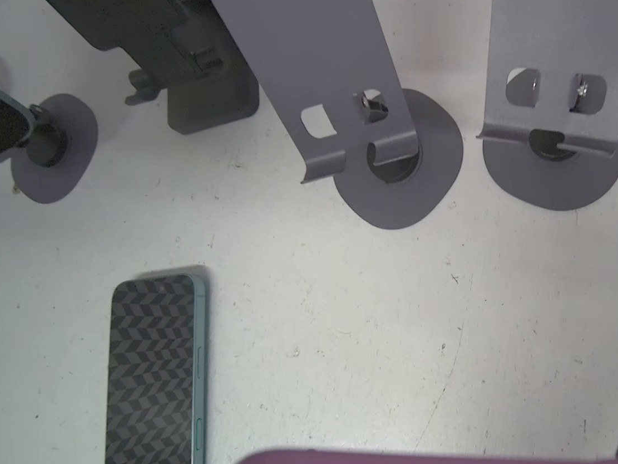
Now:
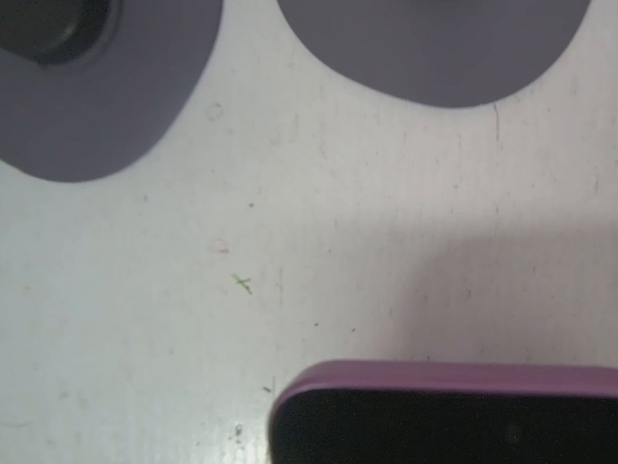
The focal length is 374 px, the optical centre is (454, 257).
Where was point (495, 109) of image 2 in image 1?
[576, 212]
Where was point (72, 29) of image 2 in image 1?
[405, 172]
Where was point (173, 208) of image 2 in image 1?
[429, 243]
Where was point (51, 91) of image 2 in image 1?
[388, 193]
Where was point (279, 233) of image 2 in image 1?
[473, 258]
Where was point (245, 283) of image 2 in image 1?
[456, 278]
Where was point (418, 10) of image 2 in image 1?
[544, 170]
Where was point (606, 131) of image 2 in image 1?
out of view
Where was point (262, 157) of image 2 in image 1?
[470, 225]
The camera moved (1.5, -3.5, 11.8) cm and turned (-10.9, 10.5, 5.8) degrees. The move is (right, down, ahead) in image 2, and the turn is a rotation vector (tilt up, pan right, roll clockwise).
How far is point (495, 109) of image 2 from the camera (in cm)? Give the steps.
Same point in image 1: (576, 212)
Lens distortion: small, but non-square pixels can throw off triangulation
Depth ~ 9.3 cm
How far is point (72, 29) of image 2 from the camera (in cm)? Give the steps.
Same point in image 1: (405, 172)
Lens distortion: small, but non-square pixels can throw off triangulation
Depth ~ 9.0 cm
